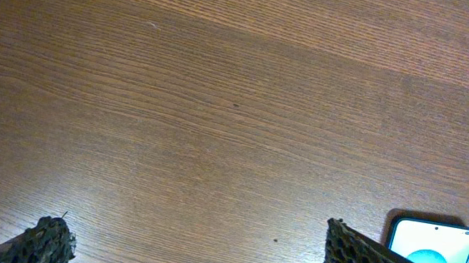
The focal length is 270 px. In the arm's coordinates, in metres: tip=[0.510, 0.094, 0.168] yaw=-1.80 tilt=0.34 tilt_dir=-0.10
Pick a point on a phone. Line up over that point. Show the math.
Phone: pixel (431, 242)
Where the gripper would land: (210, 151)
Offset right in the picture ≈ 0.222 m
Offset up in the picture ≈ -0.086 m
Picture right, in the arm's axes = (cos(yaw), sin(yaw)) = (cos(-1.80), sin(-1.80)) = (-0.227, -0.974)
Picture up, in the arm's axes = (-sin(yaw), cos(yaw)) = (0.974, -0.227)
Move = offset right × picture right + offset up × picture up = 0.222 × (-0.227, -0.974) + (-0.086) × (0.974, -0.227) = (-0.134, -0.197) m
Target = tip + move = (0.510, 0.094) + (-0.134, -0.197) = (0.376, -0.103) m
Length of the move = √((-0.134)² + (-0.197)²) = 0.238 m
Lined up already (within 0.02 m)? 0.238 ≥ 0.02, so no
